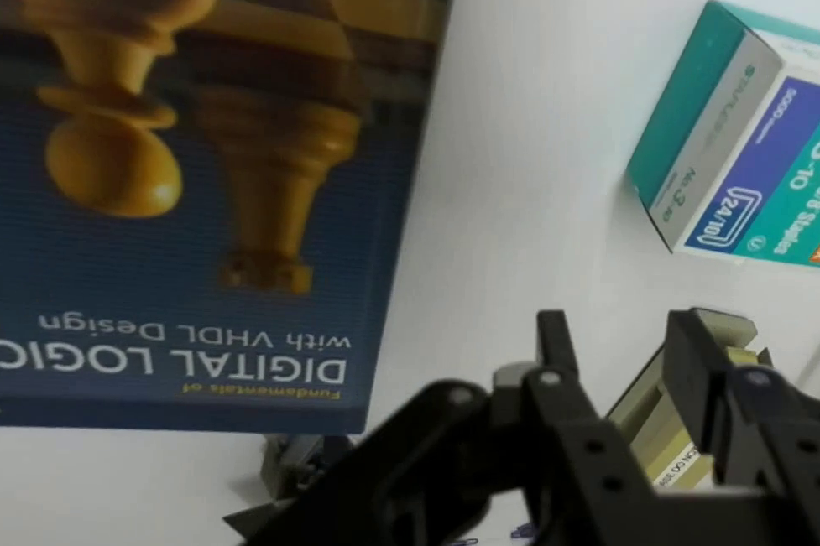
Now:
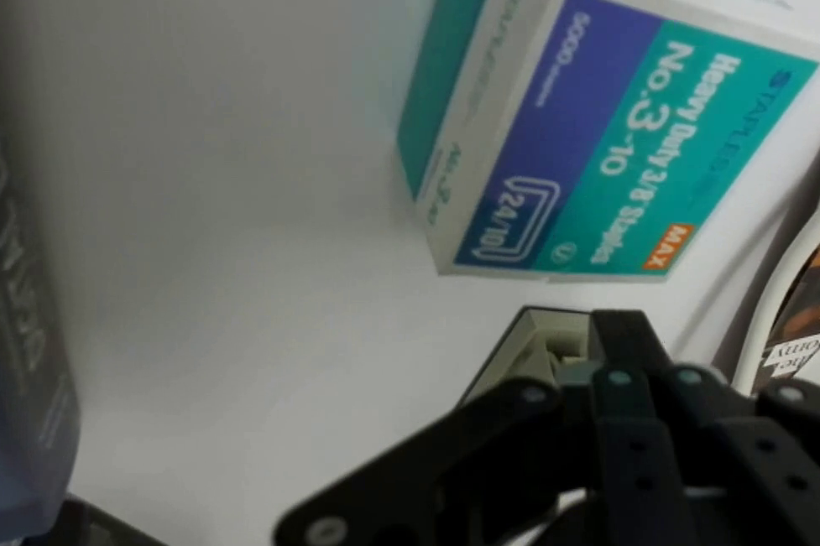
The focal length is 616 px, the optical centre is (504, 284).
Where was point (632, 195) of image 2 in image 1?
[808, 204]
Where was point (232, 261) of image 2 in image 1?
[499, 253]
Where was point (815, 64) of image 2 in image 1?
out of view
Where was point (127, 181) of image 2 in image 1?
[454, 193]
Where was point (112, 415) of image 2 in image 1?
[388, 366]
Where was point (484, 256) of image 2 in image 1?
[704, 241]
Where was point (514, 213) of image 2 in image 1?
[730, 212]
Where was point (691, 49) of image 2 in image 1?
out of view
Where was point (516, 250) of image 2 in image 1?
[726, 238]
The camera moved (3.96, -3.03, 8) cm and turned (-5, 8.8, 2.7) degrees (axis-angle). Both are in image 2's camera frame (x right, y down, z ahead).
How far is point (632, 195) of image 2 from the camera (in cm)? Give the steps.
Same point in image 1: (808, 204)
Lens distortion: small
Corrected for the turn = (808, 204) rotated by (5, -8.8, -2.7) degrees = (696, 143)
Shift in x = 696 - 632 = 64 px
Pixels from centre = 696 - 504 = 192 px
Depth = (focal length * move right - pixels from centre * move ahead) / shift = (616 * 3.96 - 192 * 8) / 64 = (2439.36 - 1536) / 64 = 903.36 / 64 = 14.1 cm
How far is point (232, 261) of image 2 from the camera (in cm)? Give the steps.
Same point in image 1: (499, 253)
Lens distortion: small
Corrected for the turn = (499, 253) rotated by (5, -8.8, -2.7) degrees = (400, 200)
Shift in x = 400 - 232 = 168 px
Pixels from centre = 400 - 504 = -104 px
Depth = (focal length * move right - pixels from centre * move ahead) / shift = (616 * 3.96 - (-104) * 8) / 168 = (2439.36 - (-832)) / 168 = 3271.36 / 168 = 19.5 cm
